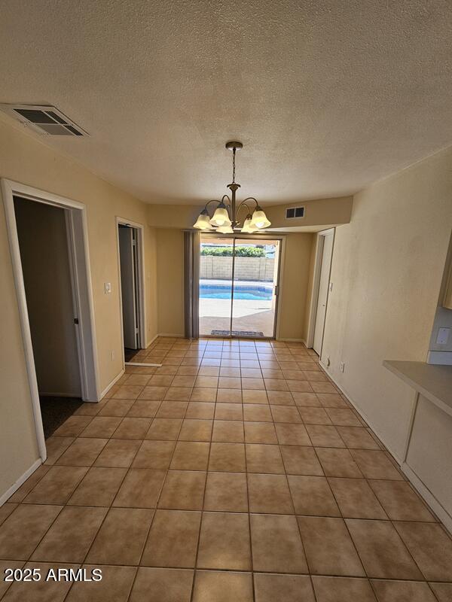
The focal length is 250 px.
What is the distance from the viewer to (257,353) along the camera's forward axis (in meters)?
4.52

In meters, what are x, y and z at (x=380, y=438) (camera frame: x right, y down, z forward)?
(1.49, 1.32, 2.41)

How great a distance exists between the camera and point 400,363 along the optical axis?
6.48 feet

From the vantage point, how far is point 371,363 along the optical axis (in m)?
2.66

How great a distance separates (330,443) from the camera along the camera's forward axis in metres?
2.36

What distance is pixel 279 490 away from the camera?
1.87m

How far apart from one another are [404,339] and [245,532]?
191 centimetres

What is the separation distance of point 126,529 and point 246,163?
2.87m

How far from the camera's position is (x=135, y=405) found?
2.86 m

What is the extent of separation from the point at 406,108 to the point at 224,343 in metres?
4.20

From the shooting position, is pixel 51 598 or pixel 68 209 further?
pixel 68 209

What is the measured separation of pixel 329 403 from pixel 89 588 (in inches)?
103

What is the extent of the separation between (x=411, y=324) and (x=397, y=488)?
1.28 m

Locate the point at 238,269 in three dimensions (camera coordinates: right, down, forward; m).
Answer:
(0.25, -0.66, 5.14)

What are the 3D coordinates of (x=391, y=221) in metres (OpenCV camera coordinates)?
(1.59, -0.77, 2.41)

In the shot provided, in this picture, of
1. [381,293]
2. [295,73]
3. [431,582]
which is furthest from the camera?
[381,293]

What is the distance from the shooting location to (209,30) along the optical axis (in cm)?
92

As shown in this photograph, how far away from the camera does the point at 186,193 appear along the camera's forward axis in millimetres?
3436

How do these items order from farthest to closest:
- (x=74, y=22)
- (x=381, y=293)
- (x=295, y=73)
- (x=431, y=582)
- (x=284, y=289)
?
(x=284, y=289)
(x=381, y=293)
(x=431, y=582)
(x=295, y=73)
(x=74, y=22)

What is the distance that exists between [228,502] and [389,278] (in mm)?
2327

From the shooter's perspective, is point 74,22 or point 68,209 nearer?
point 74,22

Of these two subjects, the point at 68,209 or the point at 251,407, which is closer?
the point at 68,209

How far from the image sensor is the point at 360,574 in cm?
139
